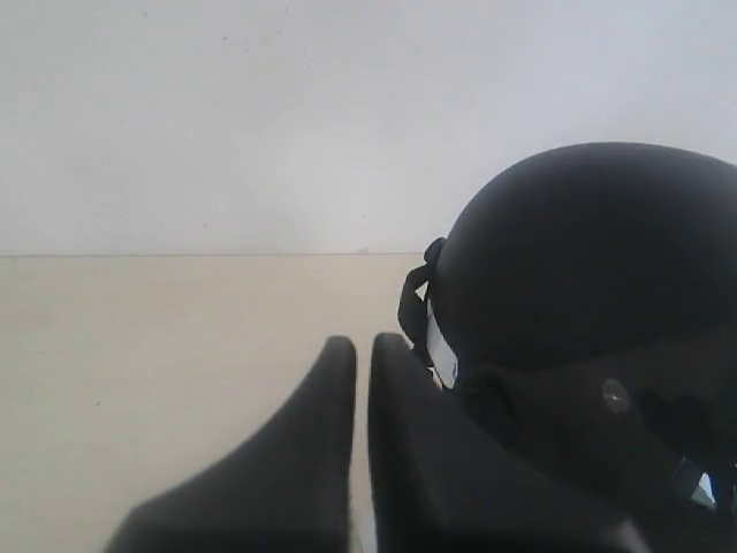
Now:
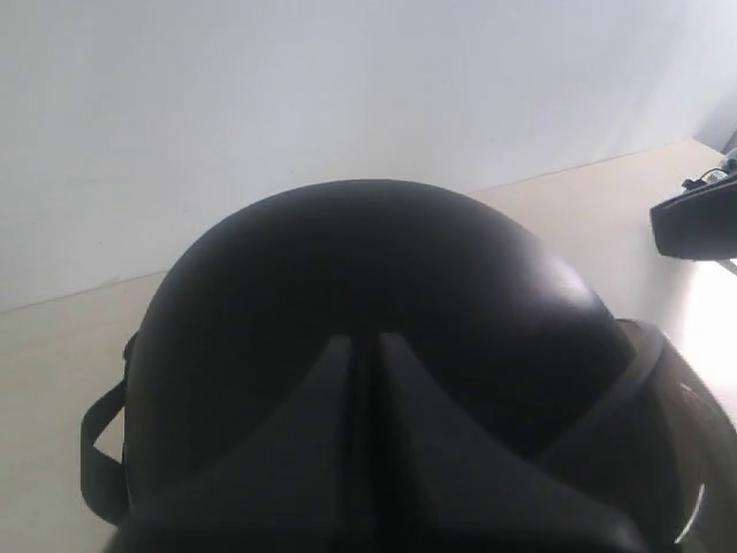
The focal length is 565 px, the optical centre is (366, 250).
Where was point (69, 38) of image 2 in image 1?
[398, 36]
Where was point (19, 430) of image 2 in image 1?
[290, 330]
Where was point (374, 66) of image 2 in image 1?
[640, 89]
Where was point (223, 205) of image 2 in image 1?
[469, 196]
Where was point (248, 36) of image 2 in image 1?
[531, 48]
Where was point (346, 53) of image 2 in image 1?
[615, 74]
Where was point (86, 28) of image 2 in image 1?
[412, 29]
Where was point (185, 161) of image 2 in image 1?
[450, 151]
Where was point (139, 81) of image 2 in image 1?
[436, 77]
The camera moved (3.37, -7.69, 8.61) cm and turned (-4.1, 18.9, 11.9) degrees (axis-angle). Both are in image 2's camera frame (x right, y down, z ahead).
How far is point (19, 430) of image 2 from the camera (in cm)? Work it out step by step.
In image 1: (290, 330)
Lens distortion: small
With the camera's turn undone = (290, 330) rotated by (4.1, -18.9, -11.9) degrees = (103, 331)
Parallax in y = 331 − 430 = -99 px
Pixels from centre = 331 − 250 = 81 px
Depth = (focal length × move down − pixels from centre × move ahead) ÷ parallax = (565 × (-7.69) − 81 × 8.61) ÷ (-99) = (-4344.85 − 697.41) ÷ (-99) = -5042.26 ÷ (-99) = 50.9 cm
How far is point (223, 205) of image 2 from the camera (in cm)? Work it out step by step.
In image 1: (469, 196)
Lens distortion: small
With the camera's turn undone = (469, 196) rotated by (4.1, -18.9, -11.9) degrees = (264, 154)
Parallax in y = 154 − 205 = -51 px
Pixels from centre = 154 − 250 = -96 px
Depth = (focal length × move down − pixels from centre × move ahead) ÷ parallax = (565 × (-7.69) − (-96) × 8.61) ÷ (-51) = (-4344.85 − (-826.56)) ÷ (-51) = -3518.29 ÷ (-51) = 69.0 cm
